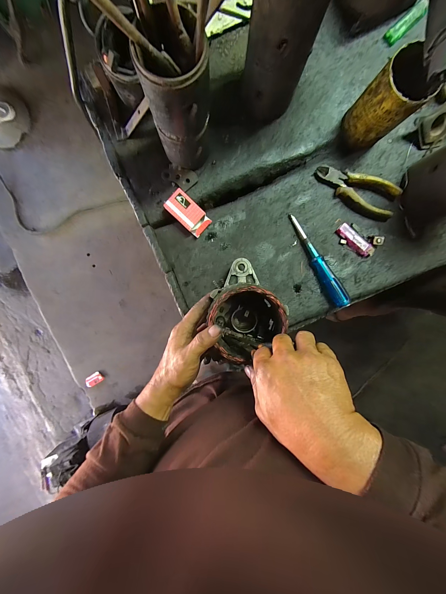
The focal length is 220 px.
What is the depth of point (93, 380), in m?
1.241
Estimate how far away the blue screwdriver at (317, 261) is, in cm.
41.4
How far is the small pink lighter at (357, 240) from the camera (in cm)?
42.2
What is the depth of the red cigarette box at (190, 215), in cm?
39.7
